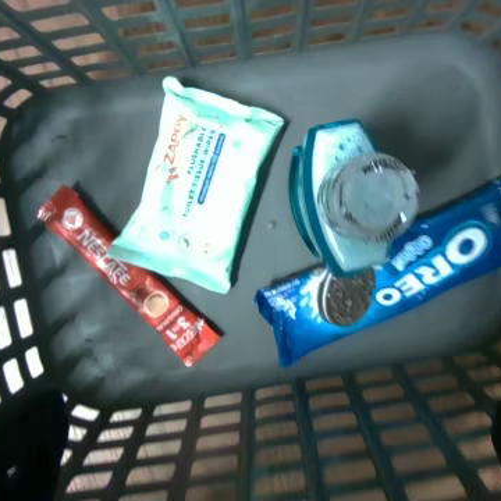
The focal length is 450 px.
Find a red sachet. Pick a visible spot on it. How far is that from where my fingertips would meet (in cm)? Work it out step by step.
Where the fingertips would meet: at (273, 410), depth ~ 9.5 cm
Red sachet: at (185, 331), depth ~ 32.8 cm
Ahead = object depth - fingertip depth = 32.8 - 9.5 = 23.3 cm
Right of the fingertips ~ -6.6 cm
Down from the fingertips ~ 2.5 cm
Straight-line distance = sqrt(ahead**2 + right**2 + down**2) = sqrt(23.3**2 + (-6.6)**2 + 2.5**2) = 24.3 cm
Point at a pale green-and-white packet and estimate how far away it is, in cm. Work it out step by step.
Location: (177, 241)
Opposite edges: (167, 274), (224, 98)
Size in the image = sqrt((224 - 167)**2 + (274 - 98)**2) = 185 px
Actual size ~ 12.6 cm
Distance = focal length * actual size / size in the image = 450 * 12.6 / 185 = 30.6 cm
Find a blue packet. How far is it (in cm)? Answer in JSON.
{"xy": [466, 238], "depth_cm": 31.4}
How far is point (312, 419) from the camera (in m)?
0.283
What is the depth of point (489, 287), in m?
0.337
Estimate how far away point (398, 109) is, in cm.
32.5
